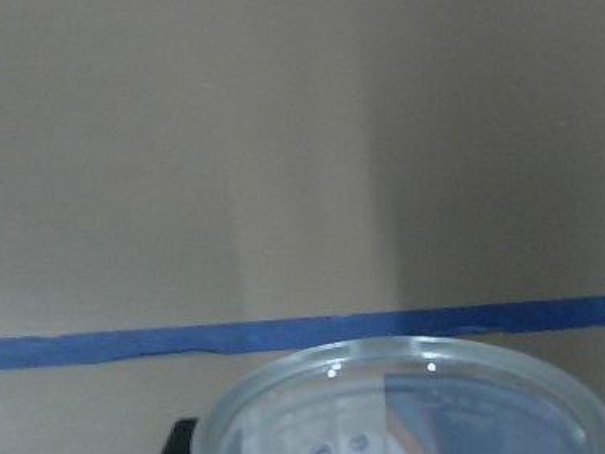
What depth does the camera see the spot at (158, 348) at? [cm] Answer in a sentence.
Answer:
The camera is 23.1 centimeters from the spot at (158, 348).
How far back from the lens is the spot at (290, 217)? [cm] Tell me briefly.
Answer:
Maybe 22.8 centimeters.
What is the depth value of the spot at (77, 276)? [cm] Tell me briefly.
Answer:
22.8 centimeters or so.
How far is the spot at (167, 163) from me, looking through this camera? [cm] Tell me briefly.
Answer:
About 22.5 centimeters from the camera.
